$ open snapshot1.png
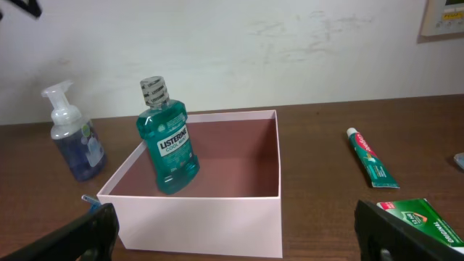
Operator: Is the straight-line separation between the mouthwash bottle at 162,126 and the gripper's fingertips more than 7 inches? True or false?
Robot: True.
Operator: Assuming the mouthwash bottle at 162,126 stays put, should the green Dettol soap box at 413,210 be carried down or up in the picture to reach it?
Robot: Up.
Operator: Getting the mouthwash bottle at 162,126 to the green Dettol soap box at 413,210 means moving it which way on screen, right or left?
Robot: Right.
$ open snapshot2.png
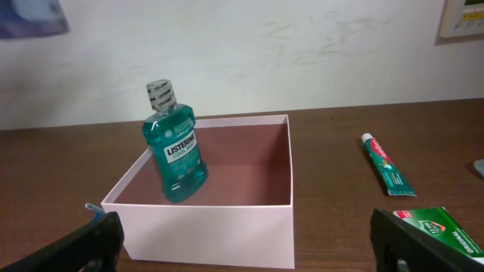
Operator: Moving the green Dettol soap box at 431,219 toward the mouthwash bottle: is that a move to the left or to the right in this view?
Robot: Left.
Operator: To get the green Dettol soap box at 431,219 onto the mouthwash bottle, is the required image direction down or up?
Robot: Up.
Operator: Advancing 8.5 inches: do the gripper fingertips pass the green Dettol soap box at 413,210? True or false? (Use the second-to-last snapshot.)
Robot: True.
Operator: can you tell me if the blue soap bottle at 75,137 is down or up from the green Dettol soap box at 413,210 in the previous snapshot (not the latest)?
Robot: Up.
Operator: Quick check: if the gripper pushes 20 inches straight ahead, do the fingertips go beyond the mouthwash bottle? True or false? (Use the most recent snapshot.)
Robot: True.
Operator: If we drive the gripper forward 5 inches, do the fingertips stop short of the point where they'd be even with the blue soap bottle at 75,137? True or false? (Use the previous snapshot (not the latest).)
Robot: True.
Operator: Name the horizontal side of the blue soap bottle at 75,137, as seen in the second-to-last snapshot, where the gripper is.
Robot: Right.
